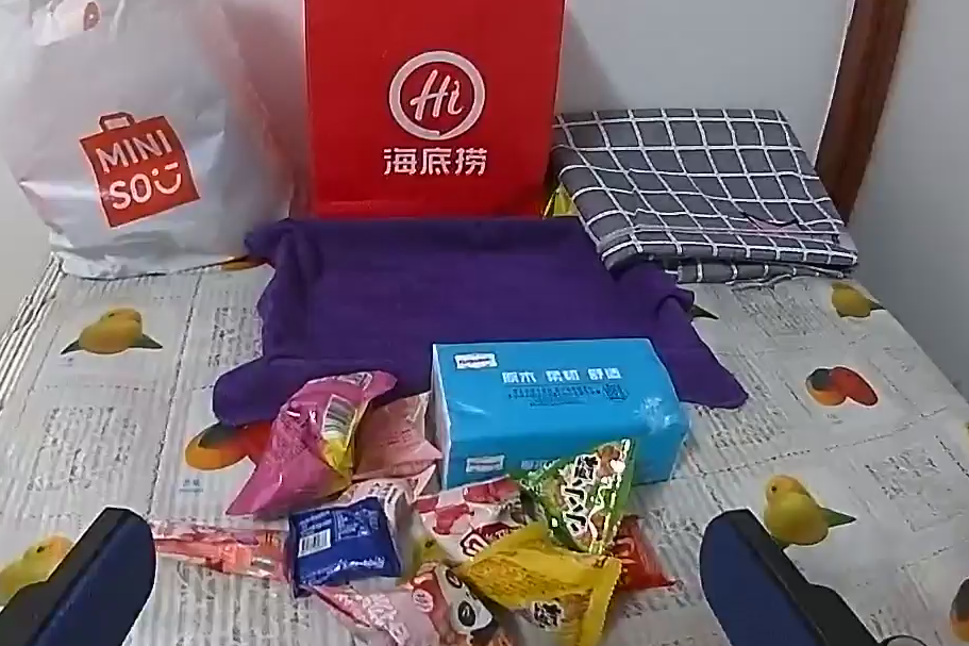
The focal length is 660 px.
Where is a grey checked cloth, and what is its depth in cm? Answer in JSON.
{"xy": [708, 191], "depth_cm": 66.2}
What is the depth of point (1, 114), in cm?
46.2
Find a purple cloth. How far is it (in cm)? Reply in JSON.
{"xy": [361, 292], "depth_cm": 57.3}
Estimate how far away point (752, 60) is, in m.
0.688
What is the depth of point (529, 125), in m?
0.586
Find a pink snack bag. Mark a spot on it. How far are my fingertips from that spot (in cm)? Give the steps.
Where the fingertips would meet: at (427, 497), depth ≈ 13.1 cm
Pink snack bag: at (301, 469), depth ≈ 36.3 cm
Ahead = object depth - fingertip depth = 36.3 - 13.1 = 23.2 cm
Right of the fingertips ≈ -7.2 cm
Down from the fingertips ≈ 4.7 cm
Total distance = √(ahead² + right² + down²) = √(23.2² + (-7.2)² + 4.7²) = 24.7 cm
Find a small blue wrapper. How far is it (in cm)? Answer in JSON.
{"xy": [336, 546], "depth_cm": 34.3}
